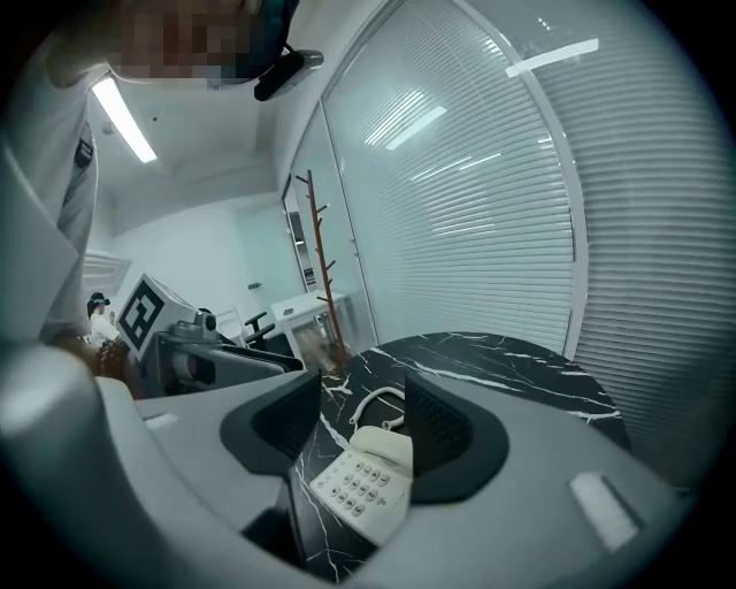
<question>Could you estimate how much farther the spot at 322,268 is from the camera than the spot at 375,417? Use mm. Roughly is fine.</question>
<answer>785</answer>
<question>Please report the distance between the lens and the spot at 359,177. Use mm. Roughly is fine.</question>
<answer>899</answer>
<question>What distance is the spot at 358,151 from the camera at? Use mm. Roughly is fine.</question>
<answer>833</answer>
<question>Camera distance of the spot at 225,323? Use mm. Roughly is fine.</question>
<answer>2255</answer>
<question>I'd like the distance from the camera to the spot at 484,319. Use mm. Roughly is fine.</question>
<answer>576</answer>
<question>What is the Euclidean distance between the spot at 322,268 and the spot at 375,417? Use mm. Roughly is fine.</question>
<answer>954</answer>
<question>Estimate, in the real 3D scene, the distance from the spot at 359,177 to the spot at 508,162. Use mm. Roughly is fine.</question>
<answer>763</answer>
